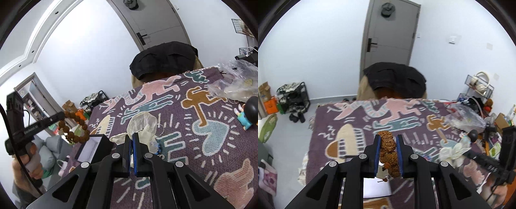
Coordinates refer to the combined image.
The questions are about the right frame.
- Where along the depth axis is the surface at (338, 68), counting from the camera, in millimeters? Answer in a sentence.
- In this image, the depth of the surface at (338, 68) is roughly 1326 millimeters.
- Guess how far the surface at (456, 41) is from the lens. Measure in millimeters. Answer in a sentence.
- The surface at (456, 41) sits 693 millimeters from the camera.
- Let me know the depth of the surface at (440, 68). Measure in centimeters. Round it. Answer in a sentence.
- The depth of the surface at (440, 68) is 104 centimeters.
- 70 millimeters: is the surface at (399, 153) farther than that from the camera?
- yes
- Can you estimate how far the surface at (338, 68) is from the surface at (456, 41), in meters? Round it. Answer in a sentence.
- The Euclidean distance from the surface at (456, 41) to the surface at (338, 68) measures 1.67 meters.
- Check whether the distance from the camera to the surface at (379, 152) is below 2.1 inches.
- no
